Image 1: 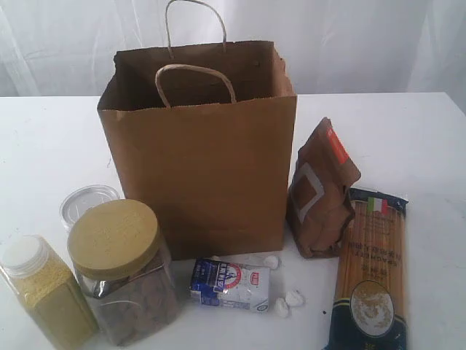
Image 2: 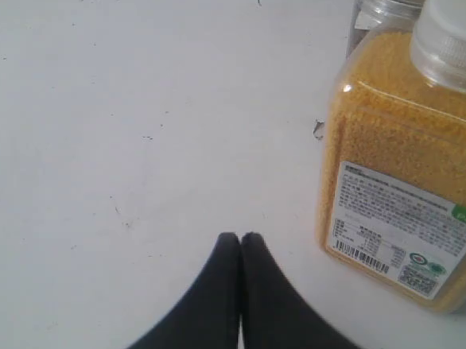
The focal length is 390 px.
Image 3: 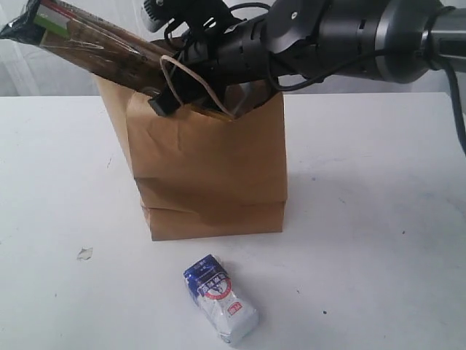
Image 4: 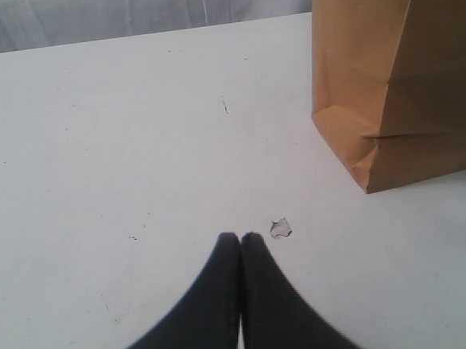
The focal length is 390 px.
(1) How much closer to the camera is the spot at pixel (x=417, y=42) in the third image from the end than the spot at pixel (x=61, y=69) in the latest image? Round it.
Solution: 20 inches.
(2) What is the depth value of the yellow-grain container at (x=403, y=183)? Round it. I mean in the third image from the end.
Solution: About 6 inches.
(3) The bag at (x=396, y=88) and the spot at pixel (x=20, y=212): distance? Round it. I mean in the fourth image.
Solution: About 15 inches.
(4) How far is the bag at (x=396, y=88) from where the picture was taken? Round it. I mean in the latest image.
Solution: About 12 inches.
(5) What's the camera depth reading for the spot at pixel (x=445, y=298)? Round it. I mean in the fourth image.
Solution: About 13 inches.
